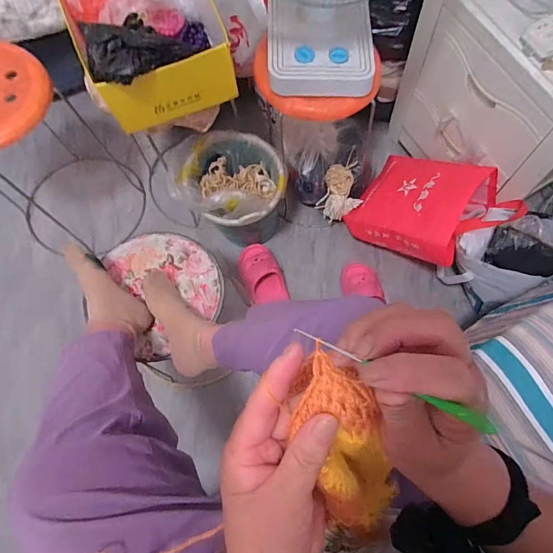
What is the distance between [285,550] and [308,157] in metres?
1.06

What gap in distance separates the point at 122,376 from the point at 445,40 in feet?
3.42

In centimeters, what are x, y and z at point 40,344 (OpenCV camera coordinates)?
(-66.4, 20.7, 115.4)

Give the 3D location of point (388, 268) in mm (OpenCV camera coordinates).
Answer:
(352, -17, 1122)

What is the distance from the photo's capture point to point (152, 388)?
1.08 m

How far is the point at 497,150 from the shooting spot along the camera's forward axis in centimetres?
91.5

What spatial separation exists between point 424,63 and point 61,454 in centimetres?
117.0

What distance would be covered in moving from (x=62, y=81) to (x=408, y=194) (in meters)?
1.13

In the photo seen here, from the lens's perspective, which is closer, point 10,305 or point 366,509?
point 366,509

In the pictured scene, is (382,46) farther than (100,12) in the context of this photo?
Yes

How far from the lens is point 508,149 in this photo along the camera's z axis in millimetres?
887

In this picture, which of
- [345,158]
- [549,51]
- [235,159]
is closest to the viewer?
[549,51]

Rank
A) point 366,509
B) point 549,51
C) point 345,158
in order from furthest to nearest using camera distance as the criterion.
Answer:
point 345,158, point 549,51, point 366,509

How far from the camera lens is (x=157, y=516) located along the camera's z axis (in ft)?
1.36

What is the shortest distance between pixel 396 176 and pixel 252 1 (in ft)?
1.78

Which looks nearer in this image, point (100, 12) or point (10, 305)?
point (100, 12)

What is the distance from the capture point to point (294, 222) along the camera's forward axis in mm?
1224

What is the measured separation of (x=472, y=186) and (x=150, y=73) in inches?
28.30

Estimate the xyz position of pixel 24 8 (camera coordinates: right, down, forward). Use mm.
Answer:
(-667, -715, 1198)

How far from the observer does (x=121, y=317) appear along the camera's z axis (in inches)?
28.86

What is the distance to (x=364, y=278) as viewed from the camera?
103.8cm

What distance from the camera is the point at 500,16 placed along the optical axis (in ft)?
2.68

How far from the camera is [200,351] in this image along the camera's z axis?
0.70m
